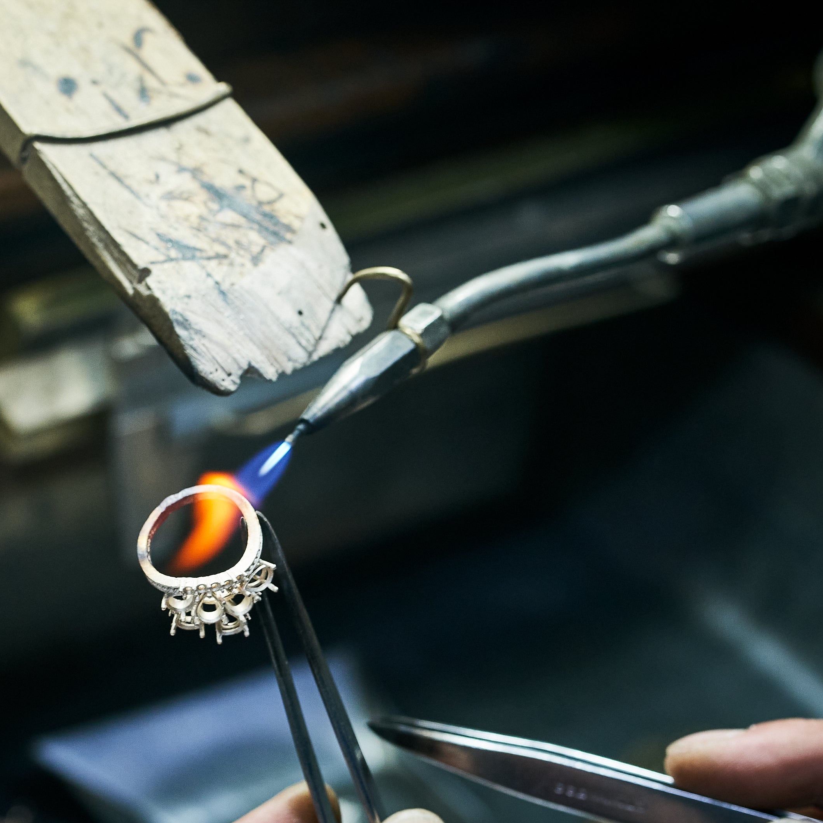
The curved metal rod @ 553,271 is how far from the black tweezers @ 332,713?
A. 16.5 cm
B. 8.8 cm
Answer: B
